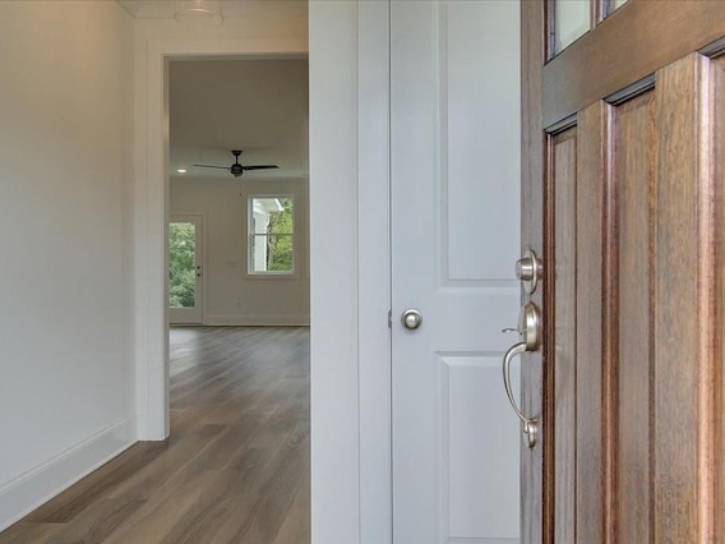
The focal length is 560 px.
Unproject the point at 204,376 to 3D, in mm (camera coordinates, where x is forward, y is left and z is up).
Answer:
(5753, 1624, -1071)

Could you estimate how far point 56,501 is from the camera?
260cm

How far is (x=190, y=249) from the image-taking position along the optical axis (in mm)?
10755

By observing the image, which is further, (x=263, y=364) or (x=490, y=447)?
(x=263, y=364)

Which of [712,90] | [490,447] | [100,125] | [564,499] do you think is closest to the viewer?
[712,90]

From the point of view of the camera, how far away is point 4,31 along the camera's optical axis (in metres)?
2.34

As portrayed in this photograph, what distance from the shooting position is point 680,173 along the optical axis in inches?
18.6

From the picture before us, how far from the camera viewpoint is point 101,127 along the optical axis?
3158mm

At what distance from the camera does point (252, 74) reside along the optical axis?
490 centimetres

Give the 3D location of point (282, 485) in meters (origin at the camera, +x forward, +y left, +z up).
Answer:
(2.81, 0.40, -1.07)

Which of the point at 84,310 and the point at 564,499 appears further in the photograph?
the point at 84,310

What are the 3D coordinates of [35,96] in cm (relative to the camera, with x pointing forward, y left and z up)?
(256, 151, 81)

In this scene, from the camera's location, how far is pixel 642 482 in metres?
0.54

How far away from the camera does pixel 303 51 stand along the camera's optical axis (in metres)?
3.46

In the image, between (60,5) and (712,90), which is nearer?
(712,90)

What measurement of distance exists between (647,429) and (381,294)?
1312 millimetres

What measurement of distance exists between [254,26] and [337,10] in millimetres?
1854

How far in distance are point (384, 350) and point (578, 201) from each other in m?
1.22

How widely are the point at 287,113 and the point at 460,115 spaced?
4672 millimetres

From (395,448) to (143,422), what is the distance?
2.30 metres

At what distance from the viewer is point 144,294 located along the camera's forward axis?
352 centimetres

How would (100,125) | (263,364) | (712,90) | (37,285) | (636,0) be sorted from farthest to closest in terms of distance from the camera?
(263,364), (100,125), (37,285), (636,0), (712,90)

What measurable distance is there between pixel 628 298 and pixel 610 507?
228 millimetres
